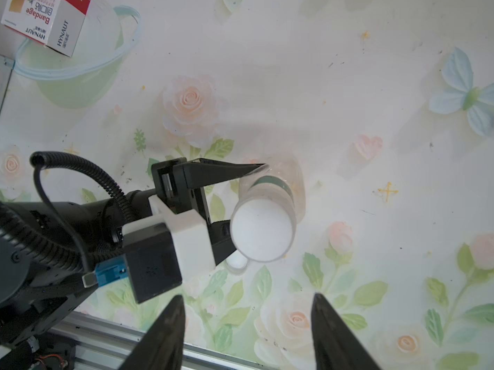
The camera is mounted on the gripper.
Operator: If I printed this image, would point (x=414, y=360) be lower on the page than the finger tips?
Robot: yep
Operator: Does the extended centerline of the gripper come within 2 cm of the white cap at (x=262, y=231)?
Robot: yep
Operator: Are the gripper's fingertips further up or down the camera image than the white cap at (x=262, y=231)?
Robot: down
